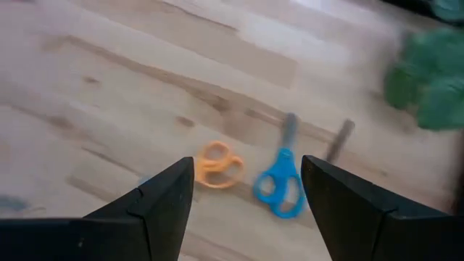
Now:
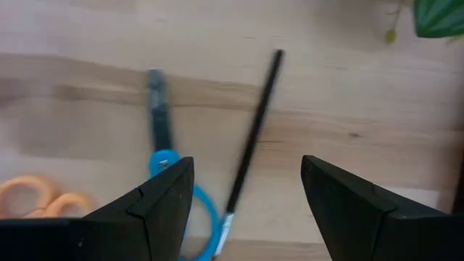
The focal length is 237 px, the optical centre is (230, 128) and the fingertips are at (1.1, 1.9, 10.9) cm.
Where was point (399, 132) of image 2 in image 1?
[410, 180]
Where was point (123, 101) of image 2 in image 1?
[272, 123]
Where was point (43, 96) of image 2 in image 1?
[239, 111]
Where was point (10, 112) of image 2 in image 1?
[225, 115]
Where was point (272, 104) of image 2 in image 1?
[344, 146]
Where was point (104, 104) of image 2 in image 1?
[264, 122]
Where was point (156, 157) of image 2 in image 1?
[283, 150]
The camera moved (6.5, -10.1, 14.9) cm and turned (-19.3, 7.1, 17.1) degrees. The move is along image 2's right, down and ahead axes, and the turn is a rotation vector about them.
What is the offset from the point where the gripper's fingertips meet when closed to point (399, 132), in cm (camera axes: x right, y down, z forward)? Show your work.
Match in image 1: (410, 180)
Lens distortion: small
Without the rotation = (410, 180) rotated by (19.3, -7.1, -17.1) degrees = (366, 52)
Parallax in y = 52 - 132 = -80 px
Pixels from centre = 52 - 128 = -76 px
Depth = (focal length * move down - pixels from centre * move ahead) / parallax = (237 * (-10.1) - (-76) * 14.9) / (-80) = (-2393.7 - (-1132.4)) / (-80) = -1261.3 / (-80) = 15.8 cm
Right of the camera = (x - centre x) * depth / focal length = (399 - 230) * 15.8 / 237 = 11.3 cm
Down from the camera = (y - centre y) * depth / focal length = (132 - 128) * 15.8 / 237 = 0.3 cm
Offset = (right, down, depth) - fingertips = (11.3, 0.3, 15.8) - (1.1, 1.9, 10.9) = (10.2, -1.6, 4.9) cm
Between the fingers? no
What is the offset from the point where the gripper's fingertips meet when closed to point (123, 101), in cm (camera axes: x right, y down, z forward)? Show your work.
Match in image 1: (272, 123)
Lens distortion: small
Without the rotation = (272, 123) rotated by (19.3, -7.1, -17.1) degrees = (228, 32)
Parallax in x = 228 - 123 = 105 px
Pixels from centre = 228 - 230 = -2 px
Depth = (focal length * move right - pixels from centre * move ahead) / parallax = (237 * 6.5 - (-2) * 14.9) / 105 = (1540.5 - (-29.8)) / 105 = 1570.3 / 105 = 15.0 cm
Right of the camera = (x - centre x) * depth / focal length = (123 - 230) * 15.0 / 237 = -6.8 cm
Down from the camera = (y - centre y) * depth / focal length = (101 - 128) * 15.0 / 237 = -1.7 cm
Offset = (right, down, depth) - fingertips = (-6.8, -1.7, 15.0) - (1.1, 1.9, 10.9) = (-7.9, -3.6, 4.1) cm
Between the fingers? no
